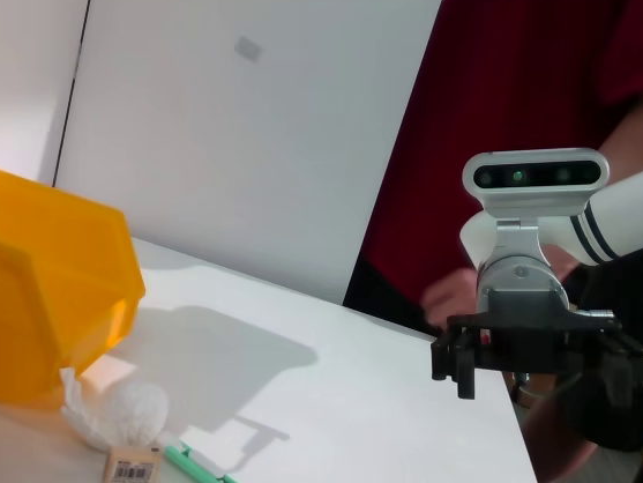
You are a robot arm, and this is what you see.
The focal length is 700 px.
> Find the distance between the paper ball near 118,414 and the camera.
47.6 centimetres
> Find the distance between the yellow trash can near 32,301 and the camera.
44.9 centimetres
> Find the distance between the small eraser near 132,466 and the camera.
43.8 centimetres
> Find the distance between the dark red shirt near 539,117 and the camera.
82.0 centimetres
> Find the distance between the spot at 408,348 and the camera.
81.4 centimetres
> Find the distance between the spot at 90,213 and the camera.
56.8 centimetres
